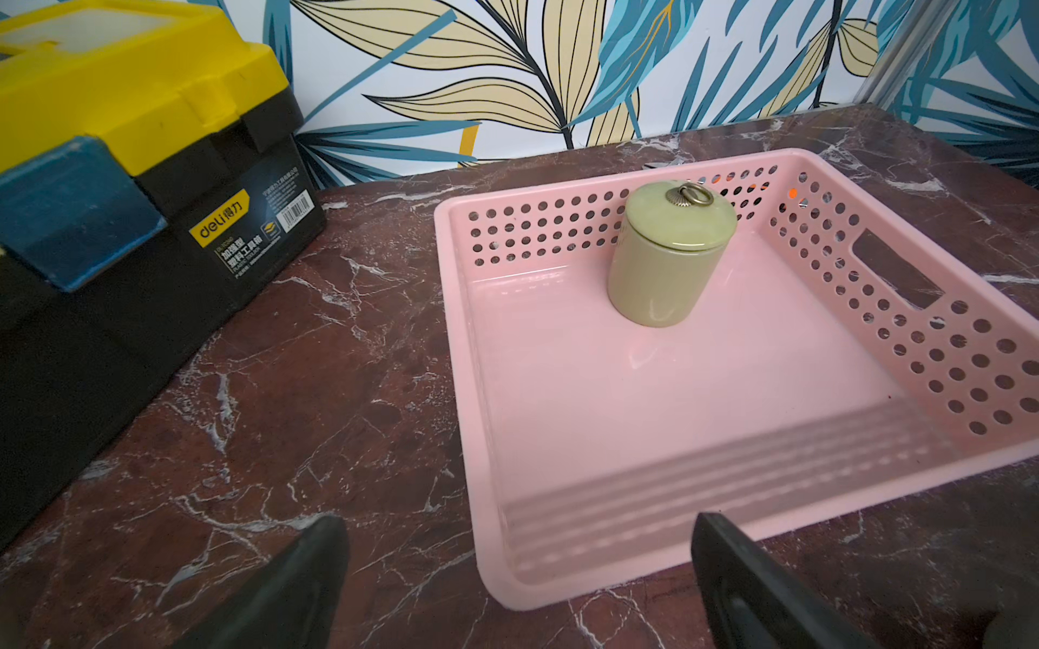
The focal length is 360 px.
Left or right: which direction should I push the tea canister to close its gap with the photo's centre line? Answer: left
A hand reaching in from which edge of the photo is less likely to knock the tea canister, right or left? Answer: left
